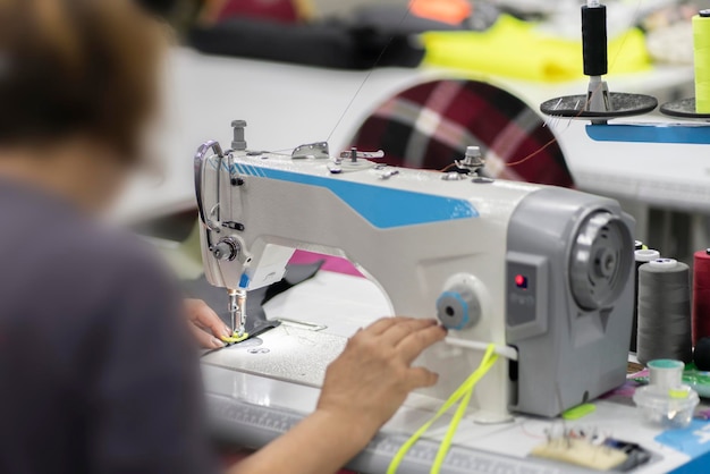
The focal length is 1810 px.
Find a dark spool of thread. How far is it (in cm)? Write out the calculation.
Pixel: (664, 311)
Edges: (664, 259), (665, 357)
Span in pixels = sqrt((665 - 664)**2 + (357 - 259)**2) = 98 px
Physical span ~ 11.8 cm
Depth = focal length * physical span / span in pixels = 1810 * 11.8 / 98 = 217.9 cm
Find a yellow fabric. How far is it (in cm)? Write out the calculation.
Pixel: (529, 51)
Edges: (427, 49), (649, 58)
Span in pixels = sqrt((649 - 427)**2 + (58 - 49)**2) = 222 px
Physical span ~ 45.5 cm
Depth = focal length * physical span / span in pixels = 1810 * 45.5 / 222 = 371.0 cm
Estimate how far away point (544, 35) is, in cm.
380.7
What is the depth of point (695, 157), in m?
3.37
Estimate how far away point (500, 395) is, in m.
2.04
